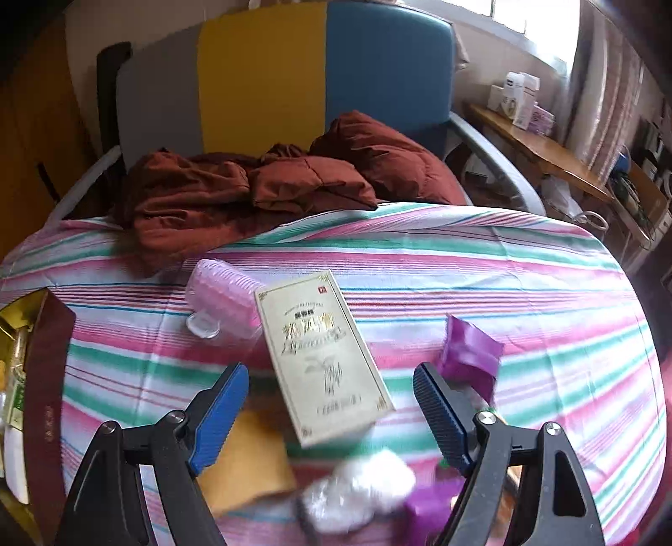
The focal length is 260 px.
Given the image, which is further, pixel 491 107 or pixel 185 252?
pixel 491 107

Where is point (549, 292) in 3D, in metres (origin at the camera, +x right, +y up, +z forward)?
(0.257, 0.001, 0.221)

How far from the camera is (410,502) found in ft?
0.36

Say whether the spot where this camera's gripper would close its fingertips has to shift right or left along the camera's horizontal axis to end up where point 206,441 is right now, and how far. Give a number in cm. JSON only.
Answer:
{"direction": "left", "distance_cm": 4.2}

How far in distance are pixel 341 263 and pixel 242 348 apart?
113 millimetres

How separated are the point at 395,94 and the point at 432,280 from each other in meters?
0.64

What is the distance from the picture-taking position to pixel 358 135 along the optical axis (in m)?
0.40

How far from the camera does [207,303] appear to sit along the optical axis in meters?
0.18

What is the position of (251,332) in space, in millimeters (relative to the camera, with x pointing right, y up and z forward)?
(-56, -28, 175)

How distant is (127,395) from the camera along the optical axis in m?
0.15

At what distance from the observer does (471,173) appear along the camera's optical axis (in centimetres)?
103.7

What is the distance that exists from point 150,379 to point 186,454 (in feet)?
0.49

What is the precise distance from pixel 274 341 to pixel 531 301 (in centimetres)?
25.9

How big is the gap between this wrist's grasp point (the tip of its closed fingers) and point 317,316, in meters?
0.03

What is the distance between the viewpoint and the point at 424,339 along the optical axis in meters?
0.19

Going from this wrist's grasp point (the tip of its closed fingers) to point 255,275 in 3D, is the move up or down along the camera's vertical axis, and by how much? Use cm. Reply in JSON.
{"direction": "up", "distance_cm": 5.2}

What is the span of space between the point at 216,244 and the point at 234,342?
92mm

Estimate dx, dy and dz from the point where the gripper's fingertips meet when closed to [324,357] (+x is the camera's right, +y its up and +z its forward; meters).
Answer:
(-0.004, 0.002, 0.004)

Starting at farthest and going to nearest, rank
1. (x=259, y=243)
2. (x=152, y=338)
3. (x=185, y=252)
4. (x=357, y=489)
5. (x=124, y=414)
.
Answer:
(x=259, y=243), (x=185, y=252), (x=152, y=338), (x=124, y=414), (x=357, y=489)

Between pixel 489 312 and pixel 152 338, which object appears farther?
pixel 489 312

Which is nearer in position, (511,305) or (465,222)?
(511,305)

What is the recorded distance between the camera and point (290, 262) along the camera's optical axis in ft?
0.76

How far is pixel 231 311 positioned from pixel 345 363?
0.09 m

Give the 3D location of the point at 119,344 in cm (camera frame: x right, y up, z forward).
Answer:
(-19.2, -4.7, 17.4)

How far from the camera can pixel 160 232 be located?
0.20 m

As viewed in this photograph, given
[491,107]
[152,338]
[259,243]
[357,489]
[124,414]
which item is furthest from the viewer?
[491,107]

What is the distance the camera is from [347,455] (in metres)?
0.14
